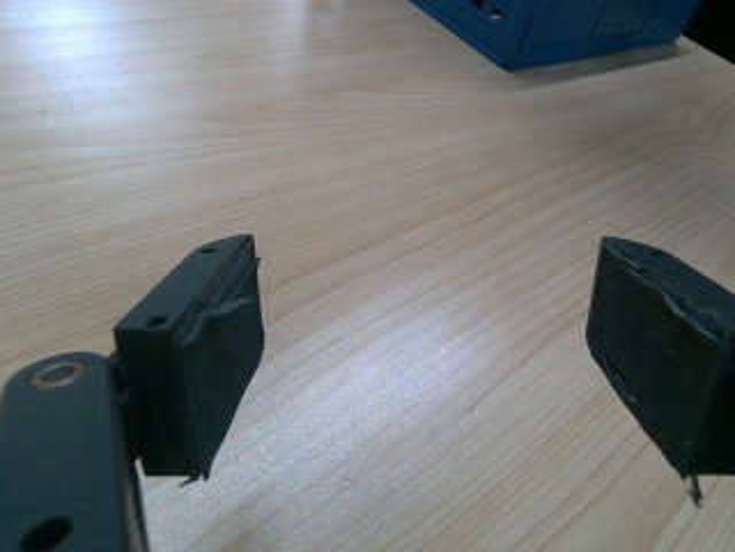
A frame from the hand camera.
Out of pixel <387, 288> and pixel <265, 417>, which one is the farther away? Pixel <387, 288>
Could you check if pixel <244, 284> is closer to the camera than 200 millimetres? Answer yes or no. Yes
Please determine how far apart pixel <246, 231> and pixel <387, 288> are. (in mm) 60 millimetres
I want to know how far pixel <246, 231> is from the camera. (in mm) 200 millimetres
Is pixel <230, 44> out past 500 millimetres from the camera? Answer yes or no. No
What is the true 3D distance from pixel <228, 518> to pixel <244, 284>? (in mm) 72 millimetres
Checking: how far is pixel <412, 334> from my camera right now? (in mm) 182 millimetres
